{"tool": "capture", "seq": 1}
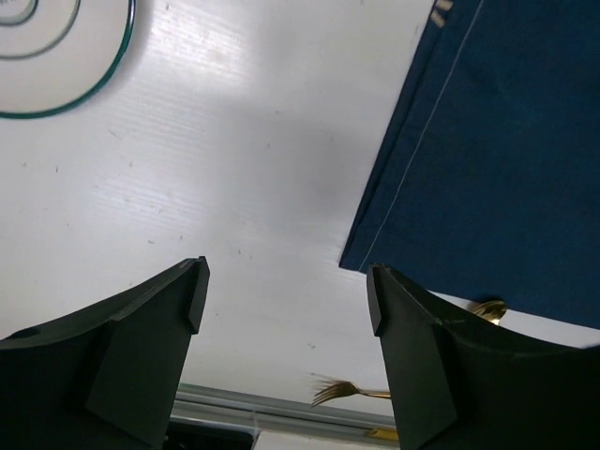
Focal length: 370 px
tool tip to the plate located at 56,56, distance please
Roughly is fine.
The fingertips are 23 cm from the plate located at 56,56.

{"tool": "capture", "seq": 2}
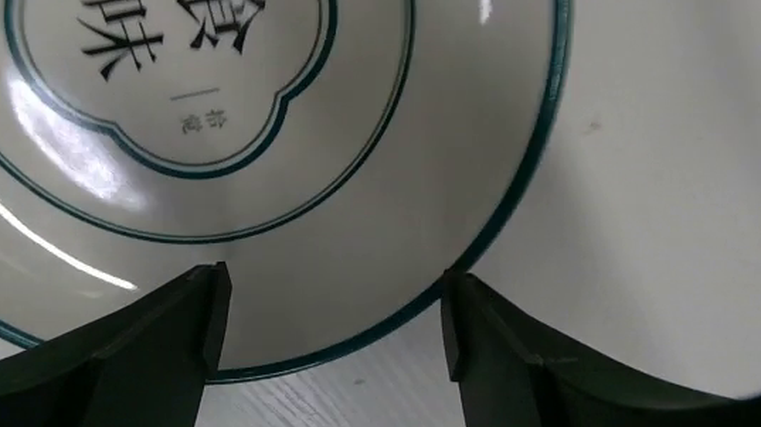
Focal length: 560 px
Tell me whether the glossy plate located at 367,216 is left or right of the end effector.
Right, I think.

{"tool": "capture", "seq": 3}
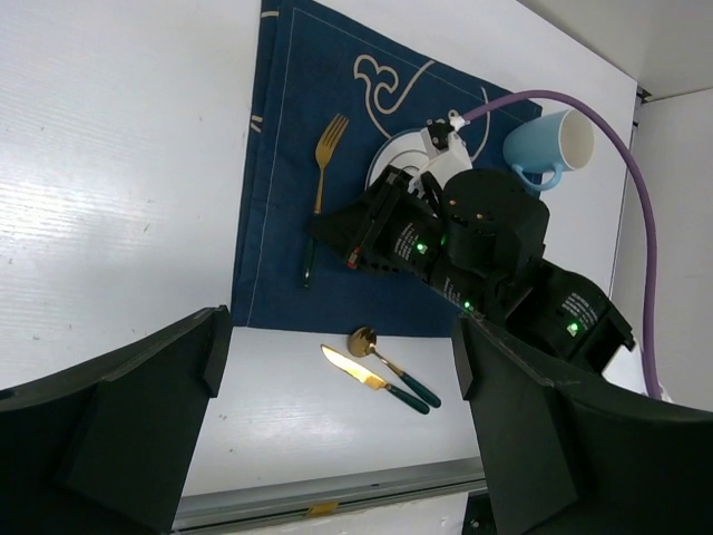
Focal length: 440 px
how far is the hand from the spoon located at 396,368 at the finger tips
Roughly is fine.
My estimate: 45 cm.

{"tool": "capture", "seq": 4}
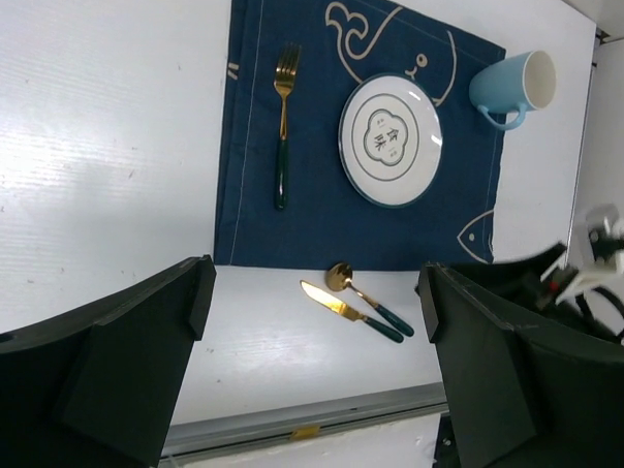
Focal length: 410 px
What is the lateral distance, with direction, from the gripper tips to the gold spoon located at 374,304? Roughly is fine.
Roughly 7 cm to the right.

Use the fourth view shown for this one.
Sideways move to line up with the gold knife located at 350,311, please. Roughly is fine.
I'd say 3 cm to the right.

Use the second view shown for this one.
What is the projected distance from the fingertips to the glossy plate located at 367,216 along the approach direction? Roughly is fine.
It's 2 cm.

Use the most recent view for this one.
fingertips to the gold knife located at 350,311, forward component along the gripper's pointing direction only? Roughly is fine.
Approx. 18 cm.

